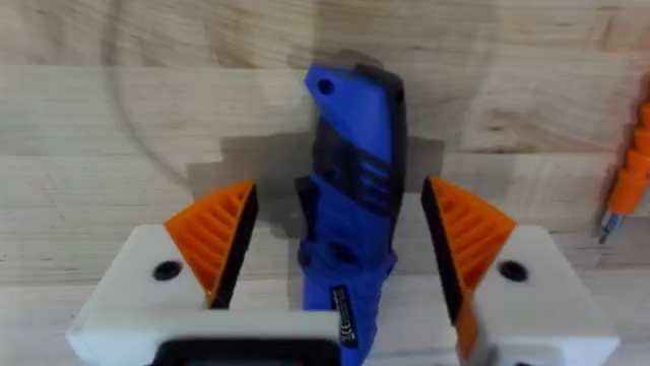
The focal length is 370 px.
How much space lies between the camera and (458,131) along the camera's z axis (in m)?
0.21

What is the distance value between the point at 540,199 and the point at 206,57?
0.691 ft

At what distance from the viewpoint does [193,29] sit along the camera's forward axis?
171mm

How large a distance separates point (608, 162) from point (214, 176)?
232 millimetres

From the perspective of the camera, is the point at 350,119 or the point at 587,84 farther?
the point at 587,84

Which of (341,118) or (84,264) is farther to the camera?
(84,264)

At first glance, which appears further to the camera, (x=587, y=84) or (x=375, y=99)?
(x=587, y=84)

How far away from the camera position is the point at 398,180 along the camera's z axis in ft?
0.59

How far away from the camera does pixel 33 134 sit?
0.19 m

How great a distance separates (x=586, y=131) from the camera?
21.2 cm

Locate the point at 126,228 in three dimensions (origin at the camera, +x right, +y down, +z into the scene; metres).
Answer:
(-0.120, 0.030, 0.219)

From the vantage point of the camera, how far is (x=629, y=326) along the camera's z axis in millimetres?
297

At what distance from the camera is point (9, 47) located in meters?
0.17

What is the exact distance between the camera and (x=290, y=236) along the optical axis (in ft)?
0.76

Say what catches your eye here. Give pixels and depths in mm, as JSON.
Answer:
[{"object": "screwdriver", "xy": [349, 203], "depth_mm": 177}]

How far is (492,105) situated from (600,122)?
2.65 inches

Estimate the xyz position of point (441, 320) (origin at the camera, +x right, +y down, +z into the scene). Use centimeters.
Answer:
(8.3, 10.7, 27.7)

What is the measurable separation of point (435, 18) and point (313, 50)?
0.197 feet
